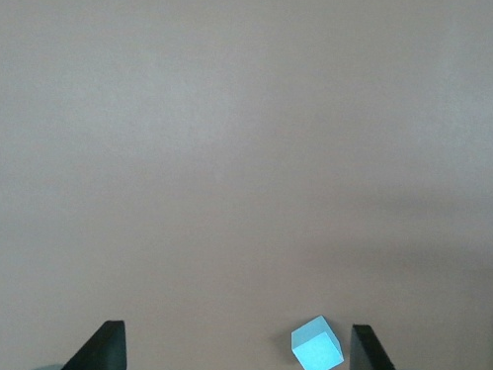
Question: Can you estimate how wide the light blue cube @ [316, 347] actually is? I need it in cm. Roughly is fine. Format: JSON
Answer: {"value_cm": 7}

Question: Distance of the light blue cube @ [316, 347] from the lens? I need it in cm. Roughly is fine. Format: JSON
Answer: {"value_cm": 60}

